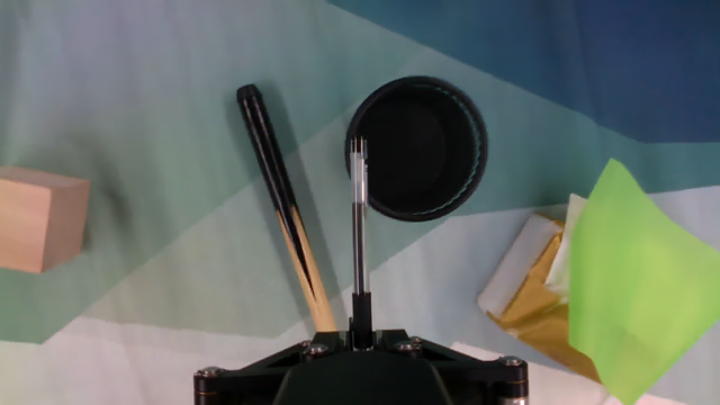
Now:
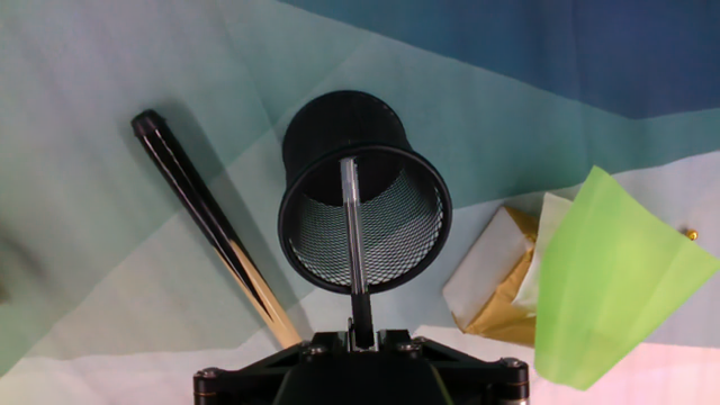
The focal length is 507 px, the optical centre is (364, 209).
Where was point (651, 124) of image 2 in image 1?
[660, 151]
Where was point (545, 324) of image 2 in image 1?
[577, 299]
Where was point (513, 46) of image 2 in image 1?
[536, 70]
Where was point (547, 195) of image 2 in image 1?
[572, 195]
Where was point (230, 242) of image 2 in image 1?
[292, 209]
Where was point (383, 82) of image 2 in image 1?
hidden
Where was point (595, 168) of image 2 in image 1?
[610, 162]
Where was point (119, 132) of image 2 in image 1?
[223, 103]
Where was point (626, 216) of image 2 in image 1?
[645, 215]
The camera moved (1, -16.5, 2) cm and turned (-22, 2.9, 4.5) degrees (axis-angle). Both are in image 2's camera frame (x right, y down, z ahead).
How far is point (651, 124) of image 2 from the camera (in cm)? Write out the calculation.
Match in image 1: (660, 151)
Lens distortion: small
Without the rotation = (660, 151) rotated by (22, -2.9, -4.5) degrees = (650, -87)
Shift in y = -87 - 124 = -211 px
Pixels from centre = -87 - 209 = -296 px
Depth = (focal length * move down - pixels from centre * move ahead) / shift = (507 * (-16.5) - (-296) * 2) / (-211) = (-8365.5 - (-592)) / (-211) = -7773.5 / (-211) = 36.8 cm
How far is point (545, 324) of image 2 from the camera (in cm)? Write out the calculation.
Match in image 1: (577, 299)
Lens distortion: small
Without the rotation = (577, 299) rotated by (22, -2.9, -4.5) degrees = (548, 86)
Shift in y = 86 - 324 = -238 px
Pixels from centre = 86 - 209 = -123 px
Depth = (focal length * move down - pixels from centre * move ahead) / shift = (507 * (-16.5) - (-123) * 2) / (-238) = (-8365.5 - (-246)) / (-238) = -8119.5 / (-238) = 34.1 cm
